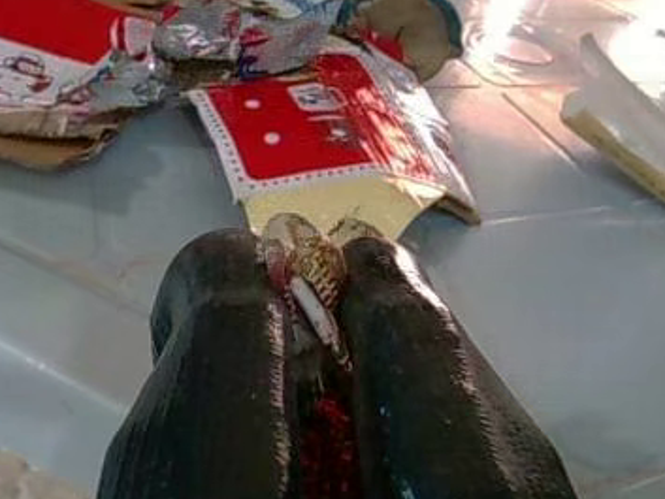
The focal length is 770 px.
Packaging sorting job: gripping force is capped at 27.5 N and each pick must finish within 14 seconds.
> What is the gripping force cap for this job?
The gripping force is capped at 27.5 N.
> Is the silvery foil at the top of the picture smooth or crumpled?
Crumpled
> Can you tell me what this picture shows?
A dark two-fingered gripper reaches over a pale surface scattered with red-and-white packaging, brown scraps and crumpled silvery foil.
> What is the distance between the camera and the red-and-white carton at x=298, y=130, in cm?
approx. 27.1 centimeters
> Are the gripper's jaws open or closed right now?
The gripper looks closed or nearly closed, with its tips close together.
